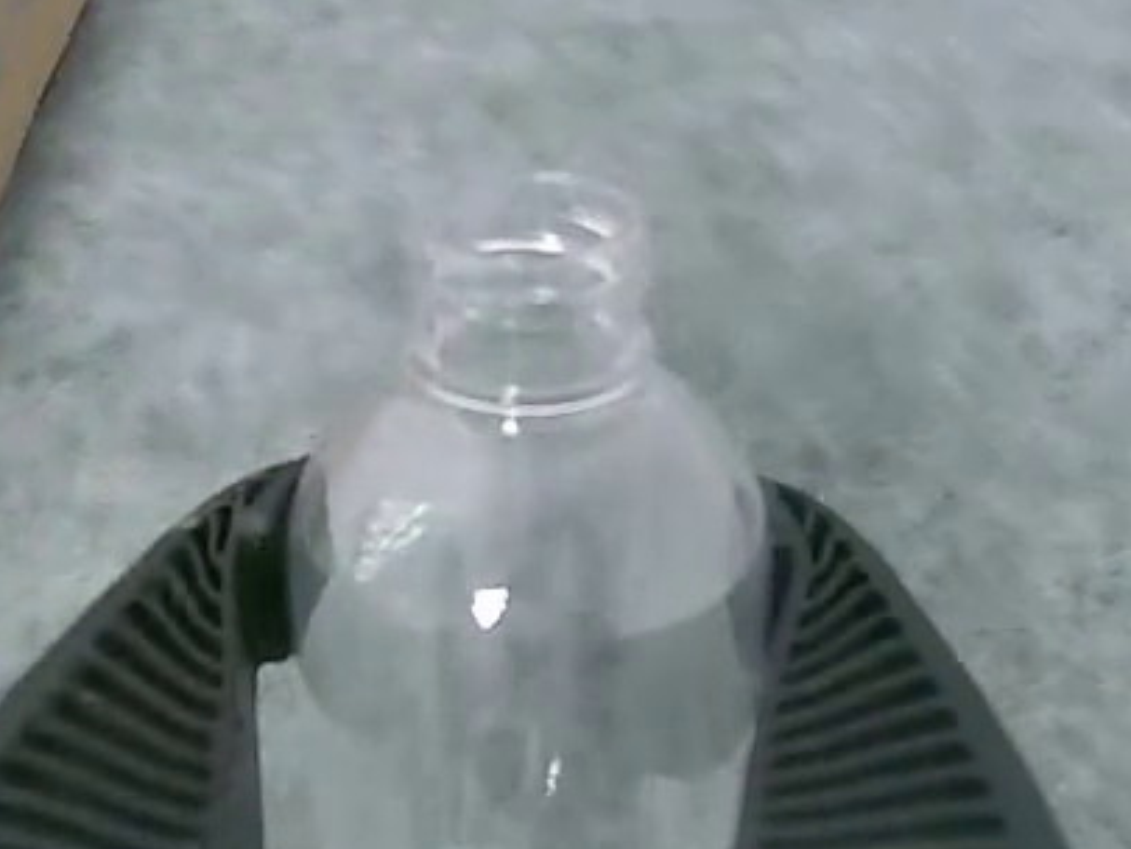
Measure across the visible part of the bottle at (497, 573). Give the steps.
Real span ≈ 4.5 cm
Opposite edges: (291, 573), (763, 573)
Span in pixels = 763 - 291 = 472 px
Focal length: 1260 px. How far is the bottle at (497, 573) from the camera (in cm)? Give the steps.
Distance from the camera = focal length × real span / span in pixels = 1260 × 4.5 / 472 = 12.0 cm
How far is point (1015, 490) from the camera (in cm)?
23.3
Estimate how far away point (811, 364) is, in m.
0.242
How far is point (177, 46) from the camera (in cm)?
25.9
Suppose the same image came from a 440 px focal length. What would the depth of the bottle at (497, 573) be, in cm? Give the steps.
Distance from the camera = focal length × real span / span in pixels = 440 × 4.5 / 472 = 4.2 cm
